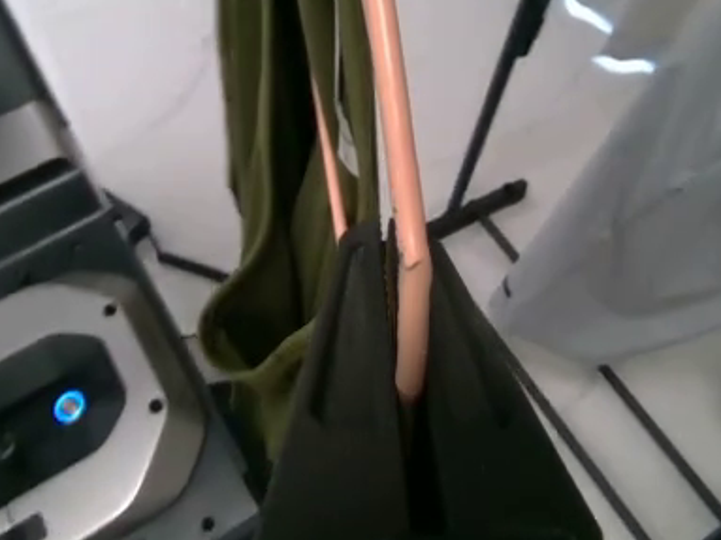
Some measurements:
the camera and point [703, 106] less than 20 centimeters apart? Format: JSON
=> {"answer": false}
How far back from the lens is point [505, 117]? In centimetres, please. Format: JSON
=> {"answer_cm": 141.4}
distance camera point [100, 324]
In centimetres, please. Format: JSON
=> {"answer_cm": 31.8}
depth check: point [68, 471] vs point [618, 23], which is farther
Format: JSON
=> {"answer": "point [618, 23]"}
